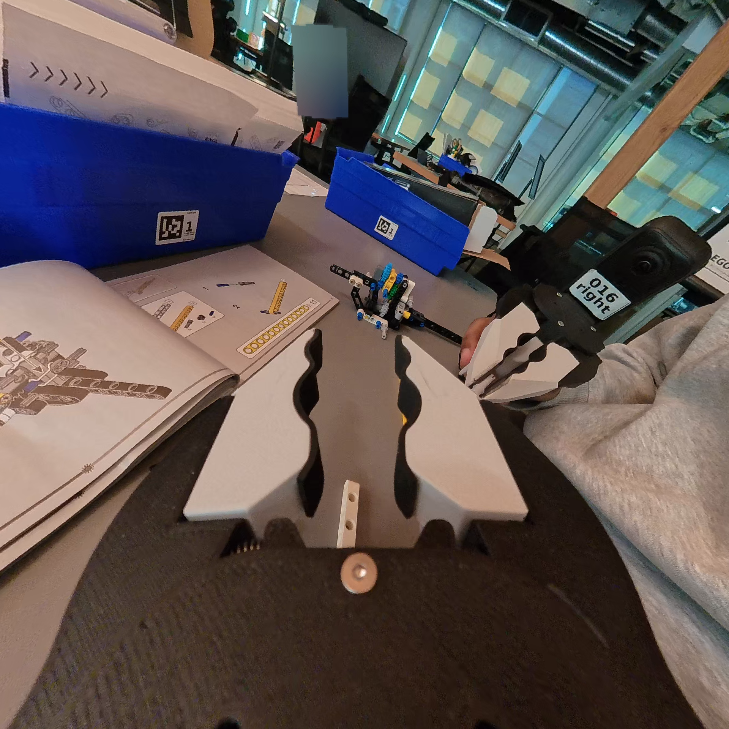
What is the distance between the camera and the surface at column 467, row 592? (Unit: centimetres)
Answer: 4.8 centimetres
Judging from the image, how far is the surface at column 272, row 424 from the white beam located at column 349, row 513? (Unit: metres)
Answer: 0.113 metres
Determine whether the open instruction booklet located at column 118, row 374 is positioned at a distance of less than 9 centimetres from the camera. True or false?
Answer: false
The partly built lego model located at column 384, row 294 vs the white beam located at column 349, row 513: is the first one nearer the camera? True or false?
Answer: false
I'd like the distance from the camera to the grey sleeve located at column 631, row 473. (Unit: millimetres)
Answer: 229 millimetres
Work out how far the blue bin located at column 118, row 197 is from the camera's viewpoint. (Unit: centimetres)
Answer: 20.9 centimetres
